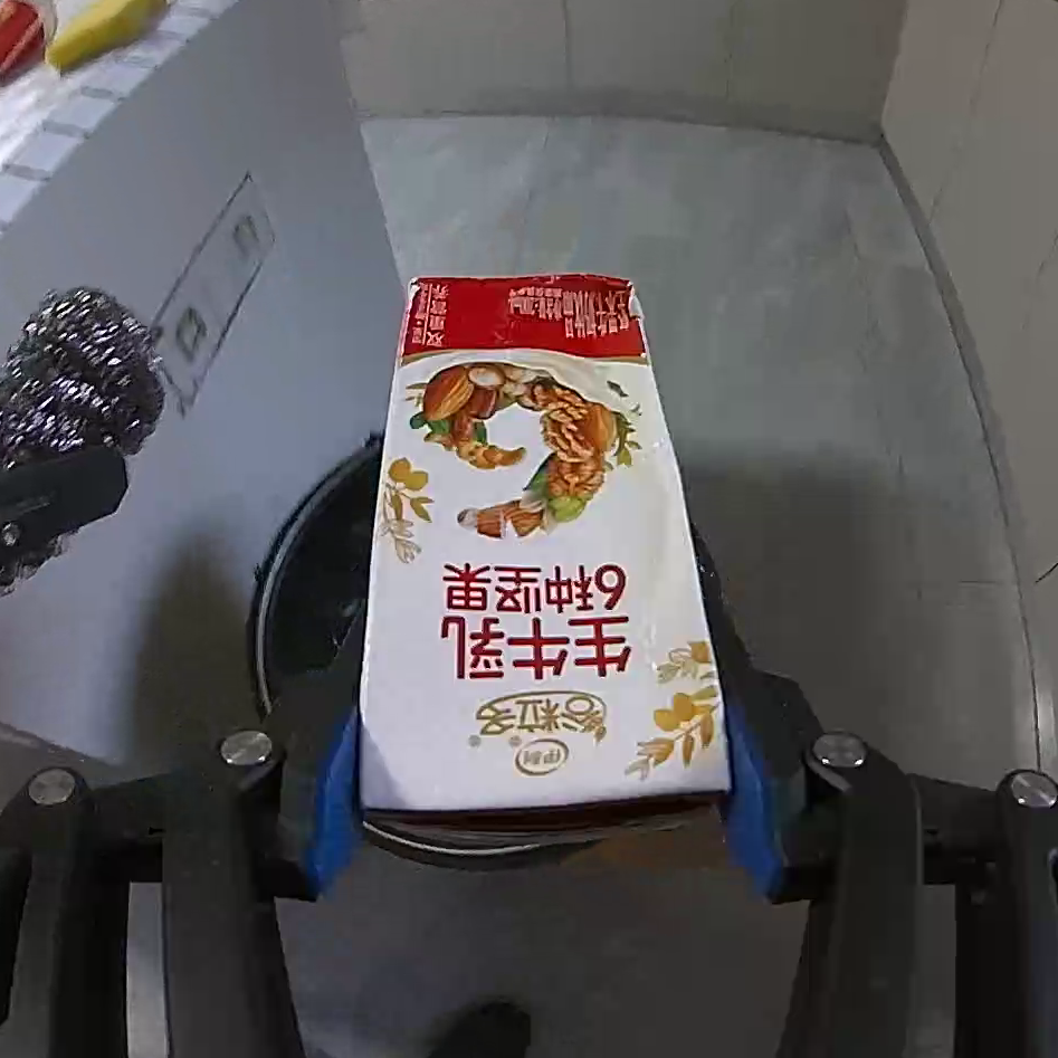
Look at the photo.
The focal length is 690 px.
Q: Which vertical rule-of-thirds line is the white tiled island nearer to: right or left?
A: left
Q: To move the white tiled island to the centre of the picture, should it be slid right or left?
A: right
